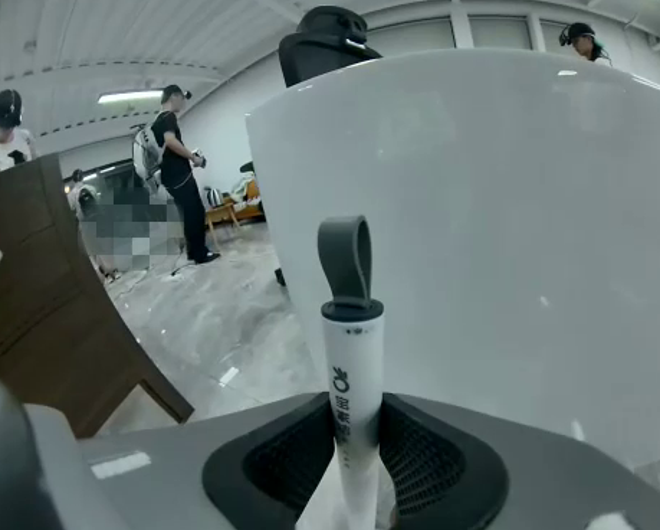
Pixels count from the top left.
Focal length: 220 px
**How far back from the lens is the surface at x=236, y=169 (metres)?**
3.84 meters

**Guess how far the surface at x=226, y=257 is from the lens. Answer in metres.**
1.99 meters

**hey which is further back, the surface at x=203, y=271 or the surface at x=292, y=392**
The surface at x=203, y=271

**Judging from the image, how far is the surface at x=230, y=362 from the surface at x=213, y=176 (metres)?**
4.48 meters

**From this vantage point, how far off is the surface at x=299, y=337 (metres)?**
0.75 meters

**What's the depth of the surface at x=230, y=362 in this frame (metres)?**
0.70 meters

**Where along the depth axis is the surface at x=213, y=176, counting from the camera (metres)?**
4.09 meters

